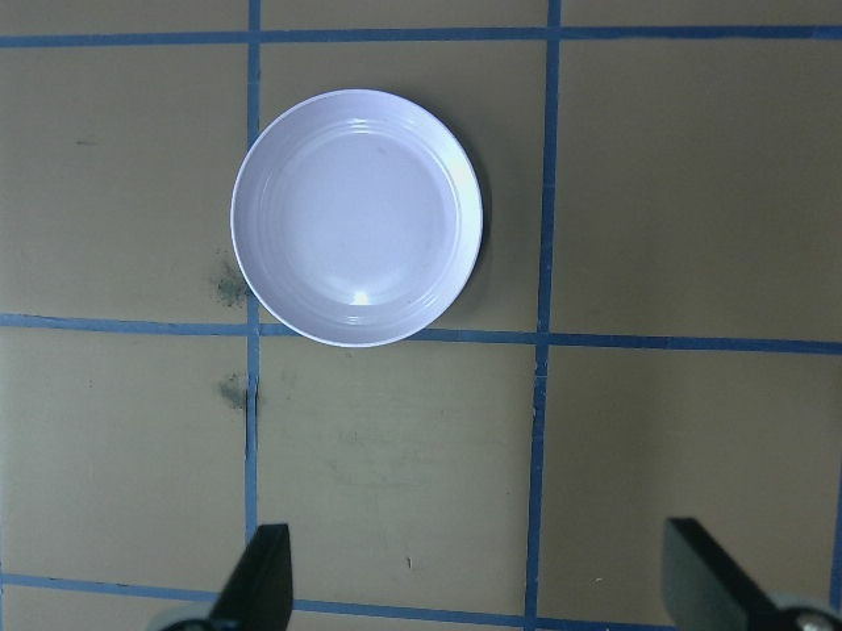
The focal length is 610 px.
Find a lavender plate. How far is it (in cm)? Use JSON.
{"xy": [357, 217], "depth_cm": 49.9}
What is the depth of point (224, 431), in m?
0.53
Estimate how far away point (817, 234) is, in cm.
46.7
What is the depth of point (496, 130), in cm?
48.6
